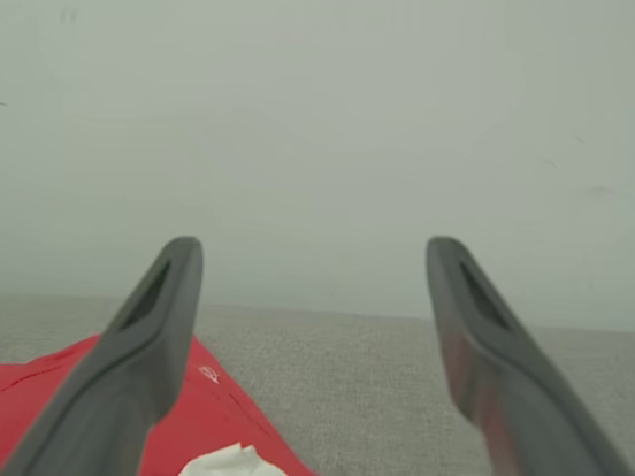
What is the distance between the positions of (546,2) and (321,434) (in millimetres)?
431

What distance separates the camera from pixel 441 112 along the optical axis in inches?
22.12

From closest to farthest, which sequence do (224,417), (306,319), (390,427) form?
(224,417)
(390,427)
(306,319)

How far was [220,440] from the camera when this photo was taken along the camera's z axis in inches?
11.14

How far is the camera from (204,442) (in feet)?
0.926

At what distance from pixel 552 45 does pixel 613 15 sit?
57 mm

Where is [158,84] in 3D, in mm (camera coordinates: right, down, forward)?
(-173, -167, 602)

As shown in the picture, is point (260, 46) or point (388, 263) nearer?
point (260, 46)

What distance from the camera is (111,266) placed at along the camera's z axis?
0.696m

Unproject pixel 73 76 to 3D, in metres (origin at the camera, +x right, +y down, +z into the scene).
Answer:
(-0.274, -0.181, 0.617)

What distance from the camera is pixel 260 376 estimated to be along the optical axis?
389 mm

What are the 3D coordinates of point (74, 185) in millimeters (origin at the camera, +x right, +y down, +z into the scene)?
(-292, -63, 665)

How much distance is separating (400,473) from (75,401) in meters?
0.263

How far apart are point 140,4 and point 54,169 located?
226 mm

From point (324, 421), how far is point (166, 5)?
1.477ft

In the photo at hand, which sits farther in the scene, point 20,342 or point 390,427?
point 20,342

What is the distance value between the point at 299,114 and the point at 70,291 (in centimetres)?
38.4

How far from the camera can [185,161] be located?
2.060 ft

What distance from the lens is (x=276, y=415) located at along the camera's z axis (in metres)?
0.347

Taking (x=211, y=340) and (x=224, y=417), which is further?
(x=211, y=340)

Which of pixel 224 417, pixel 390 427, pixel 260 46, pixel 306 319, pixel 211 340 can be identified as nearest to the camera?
pixel 224 417

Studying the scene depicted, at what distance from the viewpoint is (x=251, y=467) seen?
0.227 metres

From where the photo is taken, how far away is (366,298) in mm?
649
